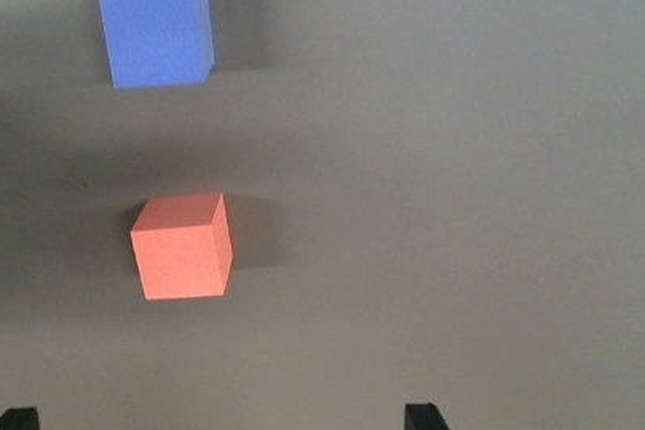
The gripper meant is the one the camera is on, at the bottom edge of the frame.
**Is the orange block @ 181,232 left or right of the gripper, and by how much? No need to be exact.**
left by 2in

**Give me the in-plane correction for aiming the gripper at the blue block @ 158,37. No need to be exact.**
left by 2in and up by 5in

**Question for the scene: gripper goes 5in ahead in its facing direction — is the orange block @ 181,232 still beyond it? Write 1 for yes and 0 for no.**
1

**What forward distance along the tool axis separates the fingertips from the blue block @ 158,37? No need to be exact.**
10in

